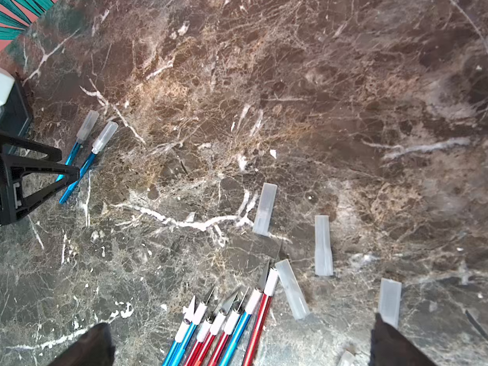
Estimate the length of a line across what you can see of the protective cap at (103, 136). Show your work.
Actual size ≈ 4.8 cm
Edges: (93, 152), (114, 122)
Size in pixels = sqrt((114 - 93)^2 + (152 - 122)^2) = 37 px
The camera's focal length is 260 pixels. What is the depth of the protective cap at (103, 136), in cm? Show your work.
Distance = focal length * actual size / size in pixels = 260 * 4.8 / 37 = 33.7 cm
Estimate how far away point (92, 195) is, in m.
0.349
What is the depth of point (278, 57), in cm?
23.5
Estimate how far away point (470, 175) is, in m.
0.163
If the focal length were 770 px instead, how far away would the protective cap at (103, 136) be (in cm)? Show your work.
Distance = focal length * actual size / size in pixels = 770 * 4.8 / 37 = 99.9 cm
